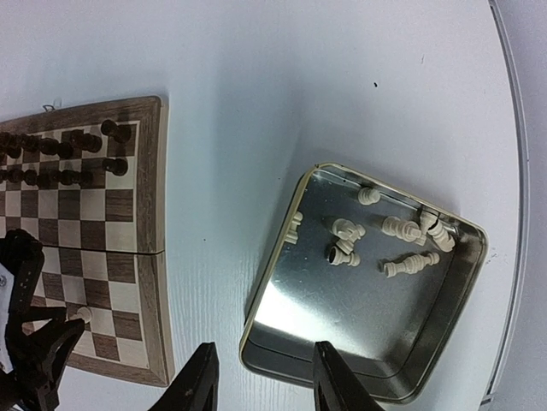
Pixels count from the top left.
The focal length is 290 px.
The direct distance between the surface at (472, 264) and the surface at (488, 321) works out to 124 mm.
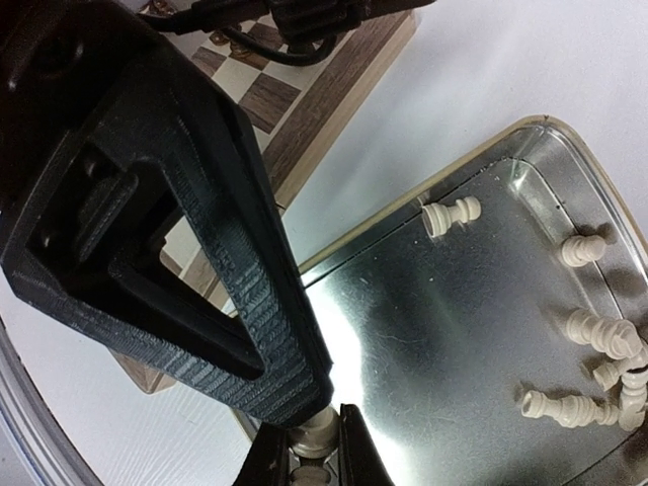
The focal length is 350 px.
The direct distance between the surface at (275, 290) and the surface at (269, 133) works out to 131 mm.
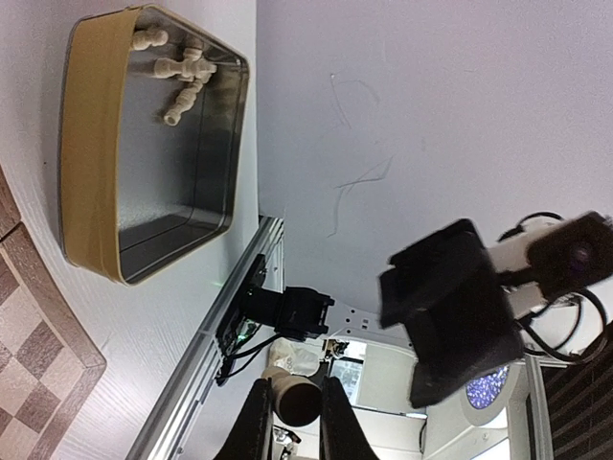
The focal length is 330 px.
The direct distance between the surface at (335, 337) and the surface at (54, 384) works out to 417 mm.
